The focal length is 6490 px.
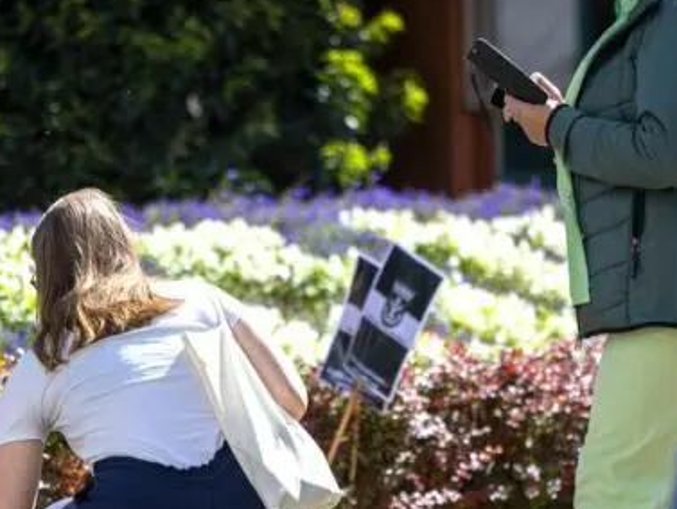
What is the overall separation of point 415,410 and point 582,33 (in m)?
15.9

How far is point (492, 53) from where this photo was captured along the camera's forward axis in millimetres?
14362

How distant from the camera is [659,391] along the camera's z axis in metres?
13.5

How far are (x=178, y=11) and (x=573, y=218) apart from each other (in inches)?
690

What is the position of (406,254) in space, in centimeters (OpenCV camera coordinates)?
(19, 0, 1795)

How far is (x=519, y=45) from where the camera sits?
36.5m

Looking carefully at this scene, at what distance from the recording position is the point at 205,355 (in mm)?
14874

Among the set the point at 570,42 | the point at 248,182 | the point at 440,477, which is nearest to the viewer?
the point at 440,477

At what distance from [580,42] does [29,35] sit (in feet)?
20.0

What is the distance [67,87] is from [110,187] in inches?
20.9

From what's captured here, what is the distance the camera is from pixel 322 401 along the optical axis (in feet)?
67.4

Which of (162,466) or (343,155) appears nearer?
(162,466)

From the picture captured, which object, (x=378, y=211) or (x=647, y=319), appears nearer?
(x=647, y=319)

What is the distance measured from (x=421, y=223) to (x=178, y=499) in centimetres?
1516

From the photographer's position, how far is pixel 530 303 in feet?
90.7

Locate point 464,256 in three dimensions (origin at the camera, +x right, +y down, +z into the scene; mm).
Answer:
(541, 8, 27907)

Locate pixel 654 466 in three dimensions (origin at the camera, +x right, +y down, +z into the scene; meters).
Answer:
(0.66, 0.44, 13.55)

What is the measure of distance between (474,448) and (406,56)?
13023mm

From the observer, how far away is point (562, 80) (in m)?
37.6

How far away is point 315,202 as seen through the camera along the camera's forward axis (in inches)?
1176

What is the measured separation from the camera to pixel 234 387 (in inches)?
584

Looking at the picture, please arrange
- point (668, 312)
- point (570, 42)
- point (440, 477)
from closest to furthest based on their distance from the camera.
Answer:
1. point (668, 312)
2. point (440, 477)
3. point (570, 42)

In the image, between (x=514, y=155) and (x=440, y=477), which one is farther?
(x=514, y=155)
